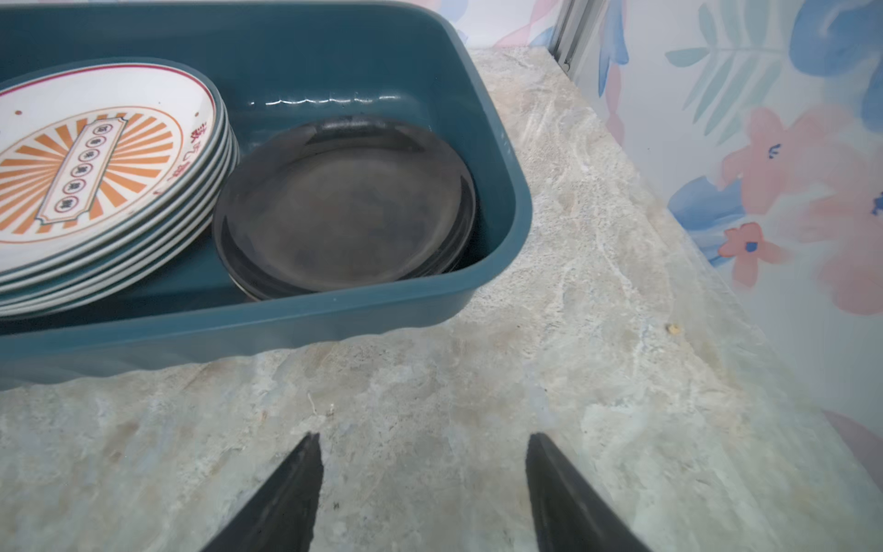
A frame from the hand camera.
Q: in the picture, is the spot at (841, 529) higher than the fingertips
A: No.
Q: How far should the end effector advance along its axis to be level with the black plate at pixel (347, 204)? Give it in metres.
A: 0.14 m.
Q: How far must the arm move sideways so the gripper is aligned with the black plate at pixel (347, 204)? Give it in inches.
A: 2 in to the left.
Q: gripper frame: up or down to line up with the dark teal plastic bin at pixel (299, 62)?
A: Up.
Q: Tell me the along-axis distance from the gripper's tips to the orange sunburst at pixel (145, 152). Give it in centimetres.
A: 16 cm.
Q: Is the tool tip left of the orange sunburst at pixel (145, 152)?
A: No.
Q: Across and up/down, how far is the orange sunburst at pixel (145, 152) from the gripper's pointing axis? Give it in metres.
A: 0.19 m to the left, 0.06 m up.
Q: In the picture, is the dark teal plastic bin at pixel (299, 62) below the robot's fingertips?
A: No.
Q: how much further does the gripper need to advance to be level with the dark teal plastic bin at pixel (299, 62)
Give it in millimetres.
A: 244 mm.
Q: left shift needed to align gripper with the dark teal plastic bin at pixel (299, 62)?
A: Yes.
